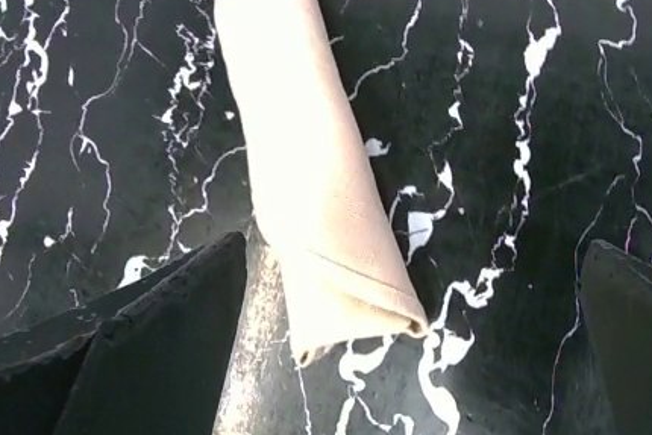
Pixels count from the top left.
Input: left or right of the gripper, the cloth near <320, 215>?
Output: I'm going with left.
Input: Ignoring left-right and up-down, how far ahead of the fingers along the gripper's axis is the cloth near <320, 215>?
Output: 0.079m ahead.
